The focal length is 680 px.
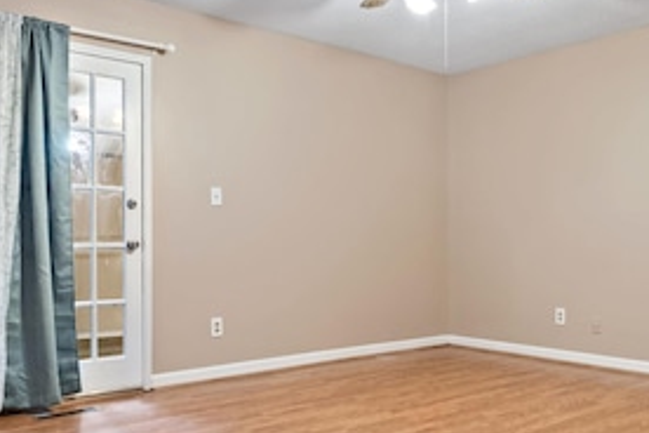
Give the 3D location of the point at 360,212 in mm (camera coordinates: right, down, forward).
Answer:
(308, -17, 5303)

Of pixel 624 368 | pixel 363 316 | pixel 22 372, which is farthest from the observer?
pixel 363 316

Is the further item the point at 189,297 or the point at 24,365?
the point at 189,297

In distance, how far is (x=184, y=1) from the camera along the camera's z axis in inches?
170

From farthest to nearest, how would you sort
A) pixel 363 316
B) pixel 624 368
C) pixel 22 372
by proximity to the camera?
pixel 363 316, pixel 624 368, pixel 22 372

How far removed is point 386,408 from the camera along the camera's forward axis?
358cm

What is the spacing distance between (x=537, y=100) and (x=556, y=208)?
85 cm

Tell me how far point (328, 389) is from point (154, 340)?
3.64ft

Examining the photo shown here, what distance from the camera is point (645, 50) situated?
14.5 ft

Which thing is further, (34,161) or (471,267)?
(471,267)

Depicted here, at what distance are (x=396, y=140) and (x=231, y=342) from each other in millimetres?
2134

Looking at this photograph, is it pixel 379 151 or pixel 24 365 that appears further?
pixel 379 151

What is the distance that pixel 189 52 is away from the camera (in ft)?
14.8

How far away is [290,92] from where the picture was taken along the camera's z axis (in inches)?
195

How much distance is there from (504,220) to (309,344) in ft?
6.11

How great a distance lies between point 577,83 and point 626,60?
40 centimetres

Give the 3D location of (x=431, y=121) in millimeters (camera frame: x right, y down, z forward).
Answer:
(941, -804, 5799)

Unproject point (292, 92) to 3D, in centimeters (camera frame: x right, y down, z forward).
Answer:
(-20, -87, 497)

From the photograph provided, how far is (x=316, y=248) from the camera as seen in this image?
5040 millimetres

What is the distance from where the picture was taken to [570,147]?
489 cm

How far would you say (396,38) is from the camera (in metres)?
4.94

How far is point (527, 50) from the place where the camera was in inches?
200

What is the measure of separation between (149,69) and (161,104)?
22 centimetres
